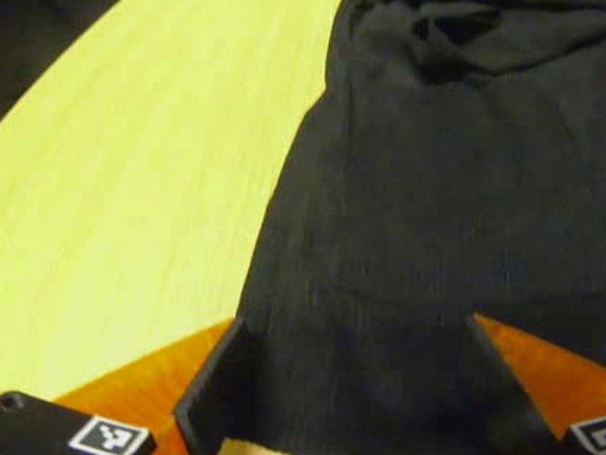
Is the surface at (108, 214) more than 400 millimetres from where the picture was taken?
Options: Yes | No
No
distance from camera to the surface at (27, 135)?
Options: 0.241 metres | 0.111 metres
0.241 metres
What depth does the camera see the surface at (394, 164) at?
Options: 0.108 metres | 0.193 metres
0.193 metres
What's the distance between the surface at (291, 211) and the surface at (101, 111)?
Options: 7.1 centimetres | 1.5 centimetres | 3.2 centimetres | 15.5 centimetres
15.5 centimetres
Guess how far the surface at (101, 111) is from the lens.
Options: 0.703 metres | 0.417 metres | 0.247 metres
0.247 metres
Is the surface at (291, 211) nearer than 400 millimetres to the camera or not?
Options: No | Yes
Yes
